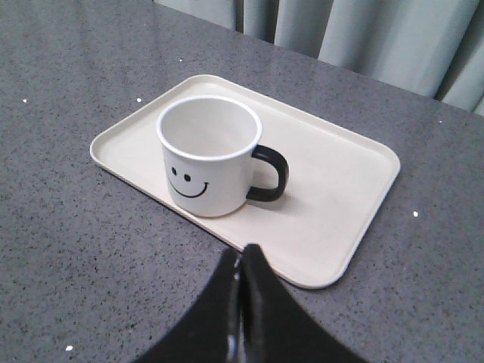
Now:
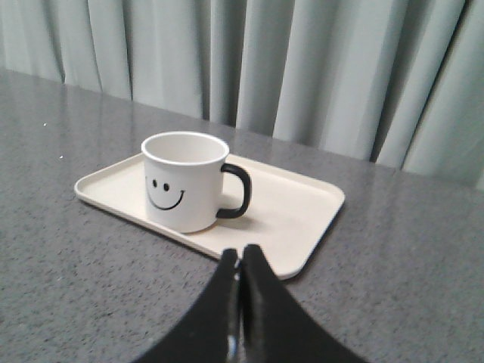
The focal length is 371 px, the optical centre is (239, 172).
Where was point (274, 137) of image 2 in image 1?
[320, 59]
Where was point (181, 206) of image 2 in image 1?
[206, 195]
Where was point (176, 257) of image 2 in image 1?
[202, 248]
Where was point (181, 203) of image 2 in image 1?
[206, 193]
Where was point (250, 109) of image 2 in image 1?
[293, 21]
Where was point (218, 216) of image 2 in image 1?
[248, 197]
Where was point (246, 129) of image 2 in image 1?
[287, 47]
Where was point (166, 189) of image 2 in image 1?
[188, 179]
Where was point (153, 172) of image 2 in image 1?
[172, 160]
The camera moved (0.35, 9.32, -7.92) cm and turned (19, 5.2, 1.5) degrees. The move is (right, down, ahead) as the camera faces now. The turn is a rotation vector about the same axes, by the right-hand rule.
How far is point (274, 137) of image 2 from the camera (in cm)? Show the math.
In image 1: (320, 59)
Lens distortion: small
With the camera's turn undone = (320, 59) rotated by (-19, -5.2, -1.5) degrees = (281, 185)
Parallax in y = 185 - 137 = 48 px
Pixels from centre = 185 - 172 = 13 px
Depth = (focal length × move down - pixels from centre × move ahead) / parallax = (371 × 9.32 - 13 × (-7.92)) / 48 = (3457.72 - (-102.96)) / 48 = 3560.68 / 48 = 74.2 cm
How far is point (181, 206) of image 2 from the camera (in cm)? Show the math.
In image 1: (206, 195)
Lens distortion: small
With the camera's turn undone = (206, 195) rotated by (-19, -5.2, -1.5) degrees = (170, 329)
Parallax in y = 329 - 206 = 123 px
Pixels from centre = 329 - 172 = 157 px
Depth = (focal length × move down - pixels from centre × move ahead) / parallax = (371 × 9.32 - 157 × (-7.92)) / 123 = (3457.72 - (-1243.44)) / 123 = 4701.16 / 123 = 38.2 cm
